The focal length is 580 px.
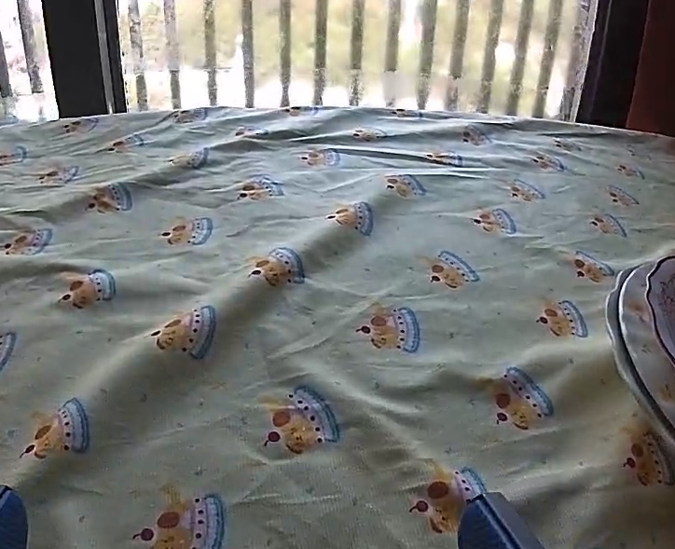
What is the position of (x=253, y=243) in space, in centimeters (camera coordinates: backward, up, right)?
(-37.7, 2.0, -5.5)

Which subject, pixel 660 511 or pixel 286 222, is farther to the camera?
pixel 286 222

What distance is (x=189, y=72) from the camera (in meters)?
0.76

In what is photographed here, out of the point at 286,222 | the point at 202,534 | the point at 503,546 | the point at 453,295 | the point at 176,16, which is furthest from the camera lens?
the point at 176,16

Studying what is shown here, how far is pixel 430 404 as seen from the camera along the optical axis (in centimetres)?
27.9

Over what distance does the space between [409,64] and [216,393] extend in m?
0.66

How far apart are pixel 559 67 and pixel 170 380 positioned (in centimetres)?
80.7

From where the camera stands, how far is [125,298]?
0.32 metres

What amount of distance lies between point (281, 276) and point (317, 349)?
59 mm

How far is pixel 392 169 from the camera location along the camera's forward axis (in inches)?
19.49

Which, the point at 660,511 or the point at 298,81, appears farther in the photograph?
the point at 298,81

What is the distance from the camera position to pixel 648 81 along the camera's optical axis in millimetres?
685

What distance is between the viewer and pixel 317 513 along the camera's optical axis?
0.22m

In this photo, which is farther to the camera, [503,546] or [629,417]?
[629,417]

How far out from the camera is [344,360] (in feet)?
0.97

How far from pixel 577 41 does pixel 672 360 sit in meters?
0.72

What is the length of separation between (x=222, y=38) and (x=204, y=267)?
0.51 metres

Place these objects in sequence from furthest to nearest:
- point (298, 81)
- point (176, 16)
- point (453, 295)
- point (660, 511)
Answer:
point (298, 81) → point (176, 16) → point (453, 295) → point (660, 511)

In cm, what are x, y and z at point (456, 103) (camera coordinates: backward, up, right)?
(-84.1, 26.0, 18.7)

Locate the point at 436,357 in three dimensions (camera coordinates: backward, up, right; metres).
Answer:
(-0.308, -0.044, 0.055)

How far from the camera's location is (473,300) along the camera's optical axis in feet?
1.15

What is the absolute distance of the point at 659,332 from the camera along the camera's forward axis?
10.20 inches

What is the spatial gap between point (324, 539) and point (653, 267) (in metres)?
0.25
